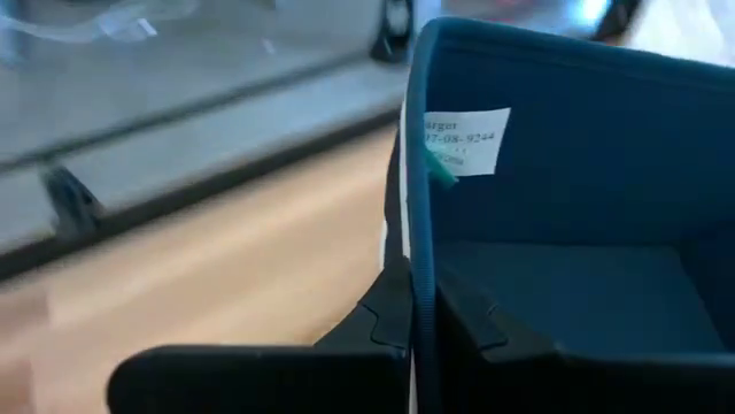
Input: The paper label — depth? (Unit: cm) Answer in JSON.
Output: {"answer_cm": 17.4}
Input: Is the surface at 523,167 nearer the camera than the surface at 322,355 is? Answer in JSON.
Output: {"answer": false}
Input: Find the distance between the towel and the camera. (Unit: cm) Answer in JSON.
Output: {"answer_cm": null}
